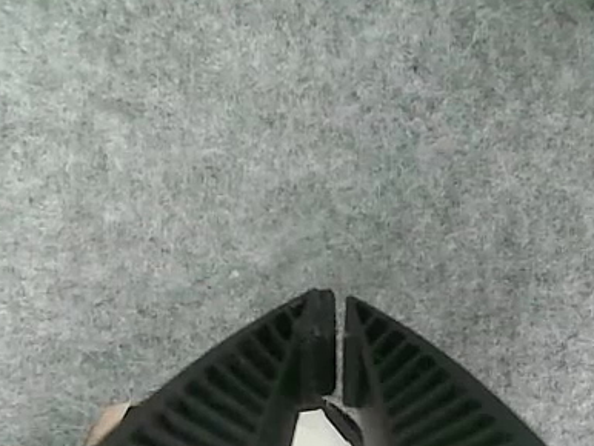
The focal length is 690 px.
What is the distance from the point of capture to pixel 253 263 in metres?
0.229

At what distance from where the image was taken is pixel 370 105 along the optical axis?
212mm

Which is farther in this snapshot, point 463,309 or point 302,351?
point 463,309

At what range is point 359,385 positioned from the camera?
0.118m

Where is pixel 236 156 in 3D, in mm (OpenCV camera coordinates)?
(-19, -21, 220)

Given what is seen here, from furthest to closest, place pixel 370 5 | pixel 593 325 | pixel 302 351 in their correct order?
pixel 593 325, pixel 370 5, pixel 302 351

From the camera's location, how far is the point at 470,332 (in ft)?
0.760

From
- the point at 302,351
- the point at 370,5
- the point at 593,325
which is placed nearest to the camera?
the point at 302,351

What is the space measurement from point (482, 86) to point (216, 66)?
0.081 m

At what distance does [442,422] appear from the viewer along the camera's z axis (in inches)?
3.81

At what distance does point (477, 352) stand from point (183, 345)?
3.90 inches

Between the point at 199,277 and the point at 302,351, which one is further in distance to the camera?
the point at 199,277

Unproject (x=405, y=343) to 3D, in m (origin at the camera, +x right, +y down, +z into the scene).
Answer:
(0.018, 0.020, 0.116)

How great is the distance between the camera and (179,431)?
9.6 cm

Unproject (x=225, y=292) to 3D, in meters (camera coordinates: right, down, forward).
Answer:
(-0.023, 0.023, 0.233)

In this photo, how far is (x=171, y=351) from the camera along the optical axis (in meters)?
0.240

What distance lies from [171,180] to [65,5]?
5.9cm

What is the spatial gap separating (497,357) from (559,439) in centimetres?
4.0

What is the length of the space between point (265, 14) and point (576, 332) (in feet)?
0.479

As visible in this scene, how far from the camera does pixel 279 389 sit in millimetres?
109

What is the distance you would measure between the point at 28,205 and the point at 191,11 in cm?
8.0

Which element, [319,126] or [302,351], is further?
[319,126]

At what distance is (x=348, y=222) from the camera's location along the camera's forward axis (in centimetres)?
22.3
